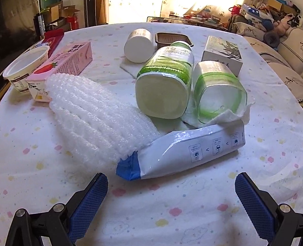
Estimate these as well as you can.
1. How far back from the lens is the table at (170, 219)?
Measured from the camera, the table at (170, 219) is 105 millimeters away.
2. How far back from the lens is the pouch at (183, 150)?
Measured from the camera, the pouch at (183, 150) is 121 millimeters away.
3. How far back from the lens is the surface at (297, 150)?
Measured from the camera, the surface at (297, 150) is 148 millimeters away.
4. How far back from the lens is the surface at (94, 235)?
Measured from the camera, the surface at (94, 235) is 93 millimeters away.
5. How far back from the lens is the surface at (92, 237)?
Measured from the camera, the surface at (92, 237) is 92 millimeters away.
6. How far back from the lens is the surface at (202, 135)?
Measured from the camera, the surface at (202, 135) is 128 millimeters away.
